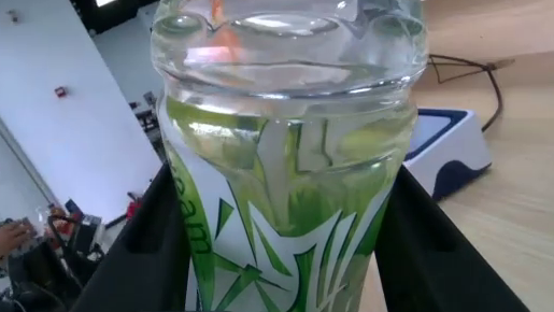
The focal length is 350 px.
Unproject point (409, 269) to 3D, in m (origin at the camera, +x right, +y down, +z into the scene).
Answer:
(0.031, 0.026, 0.083)

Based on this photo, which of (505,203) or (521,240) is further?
(505,203)

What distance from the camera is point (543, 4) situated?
577 mm

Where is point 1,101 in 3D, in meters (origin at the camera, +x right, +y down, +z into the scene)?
(-2.591, -0.512, 3.114)

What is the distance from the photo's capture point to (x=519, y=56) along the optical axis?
642 millimetres

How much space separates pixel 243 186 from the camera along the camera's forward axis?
7.6cm

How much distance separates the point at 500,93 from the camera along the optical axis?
0.544 meters

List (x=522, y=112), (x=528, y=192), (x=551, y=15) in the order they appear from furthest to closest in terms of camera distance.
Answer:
(x=551, y=15), (x=522, y=112), (x=528, y=192)

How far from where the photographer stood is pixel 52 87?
10.612 ft

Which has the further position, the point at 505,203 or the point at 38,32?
the point at 38,32

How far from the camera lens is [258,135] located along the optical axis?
0.235ft

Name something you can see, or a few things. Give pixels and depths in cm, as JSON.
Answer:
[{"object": "counter", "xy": [545, 214], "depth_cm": 30.5}, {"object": "scanner", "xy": [454, 143], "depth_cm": 36.9}, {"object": "btl", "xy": [286, 182], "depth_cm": 7.5}]

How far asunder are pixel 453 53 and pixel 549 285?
0.629m

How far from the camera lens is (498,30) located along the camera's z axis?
0.660m

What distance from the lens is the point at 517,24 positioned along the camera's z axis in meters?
0.625

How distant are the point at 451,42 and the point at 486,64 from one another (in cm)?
10.6

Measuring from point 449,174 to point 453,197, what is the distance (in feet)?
0.082
